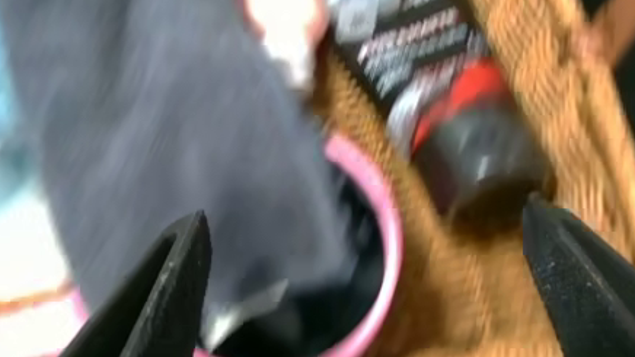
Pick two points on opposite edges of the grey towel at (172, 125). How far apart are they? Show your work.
Actual size ~ 8.2 cm
Edge pixels: (41, 161), (291, 93)
Size in pixels = sqrt((291 - 41)**2 + (161 - 93)**2) = 259 px
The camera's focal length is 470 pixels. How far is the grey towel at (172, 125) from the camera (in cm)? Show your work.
Distance from the camera = focal length * actual size / size in pixels = 470 * 8.2 / 259 = 14.9 cm
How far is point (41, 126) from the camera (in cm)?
14.7
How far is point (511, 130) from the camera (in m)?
0.171
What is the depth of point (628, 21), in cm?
13.9
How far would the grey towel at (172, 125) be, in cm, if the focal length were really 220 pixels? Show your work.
Distance from the camera = focal length * actual size / size in pixels = 220 * 8.2 / 259 = 7.0 cm
